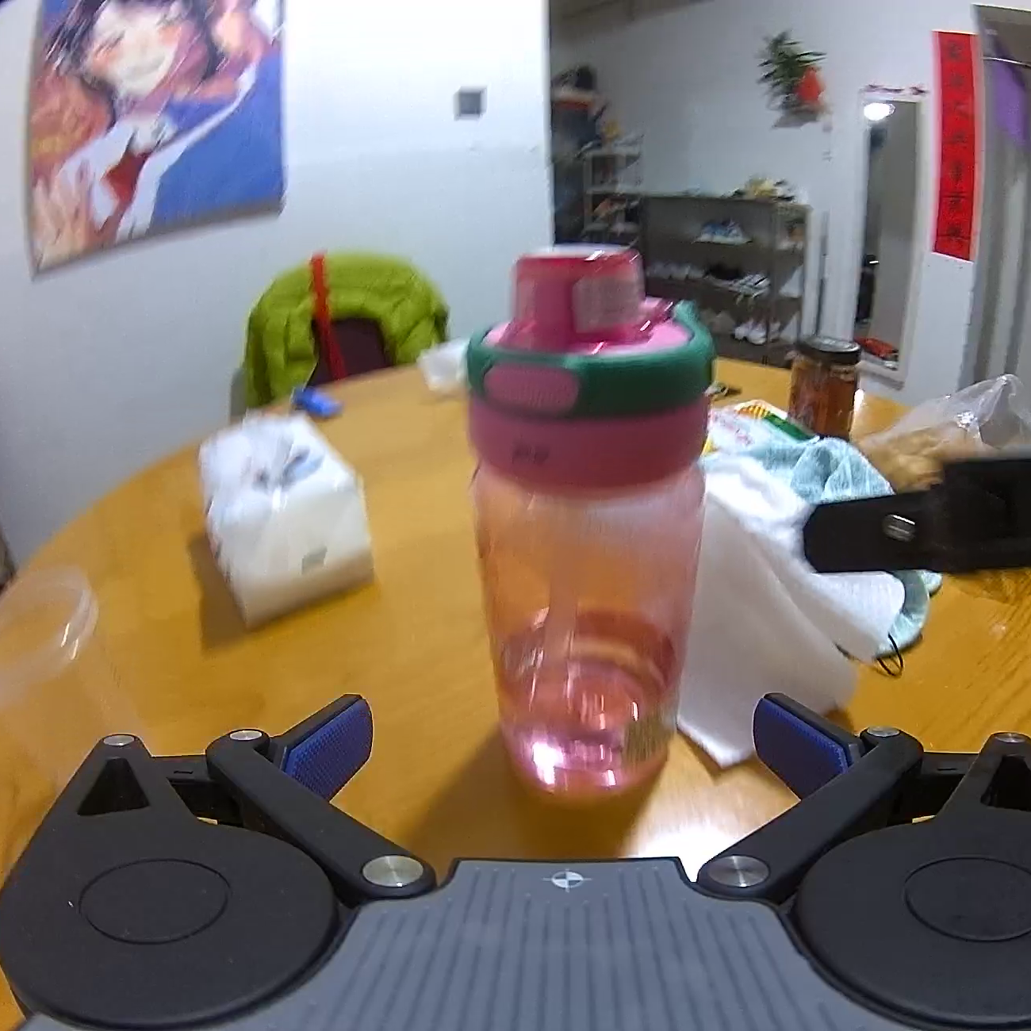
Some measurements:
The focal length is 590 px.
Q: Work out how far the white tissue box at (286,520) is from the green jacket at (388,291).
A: Estimated: 1.253 m.
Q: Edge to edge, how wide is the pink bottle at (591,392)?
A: It's about 0.066 m across.
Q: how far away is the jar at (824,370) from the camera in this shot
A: Approximately 0.497 m.
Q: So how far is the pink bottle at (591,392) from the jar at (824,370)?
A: My estimate is 0.451 m.
